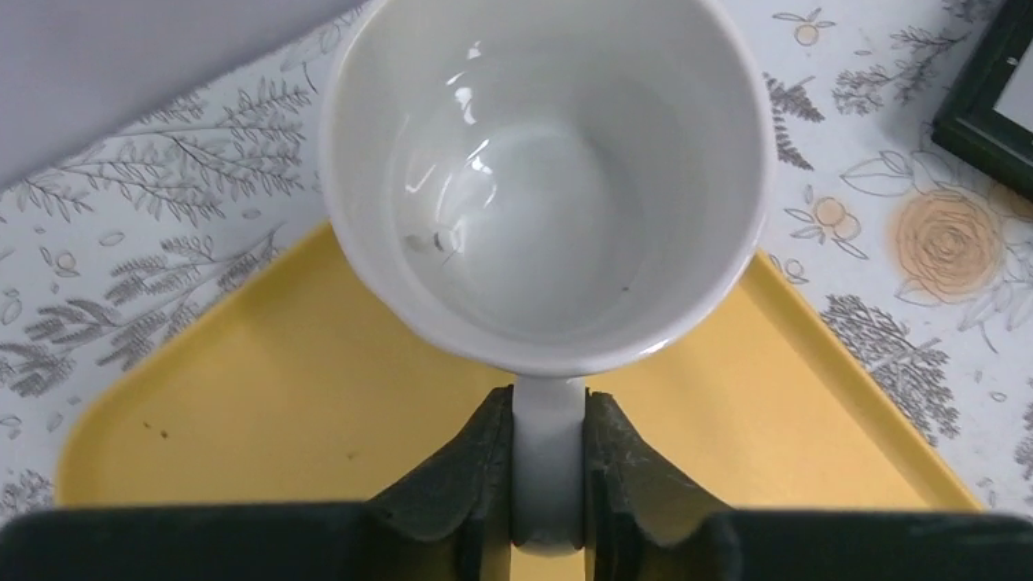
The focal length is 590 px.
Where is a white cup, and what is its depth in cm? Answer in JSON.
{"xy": [548, 158], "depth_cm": 14.4}
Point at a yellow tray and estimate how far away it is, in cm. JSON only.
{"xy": [298, 400], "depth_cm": 19.1}
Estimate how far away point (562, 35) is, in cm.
12.8
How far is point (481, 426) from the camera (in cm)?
11.1
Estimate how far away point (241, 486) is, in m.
0.188
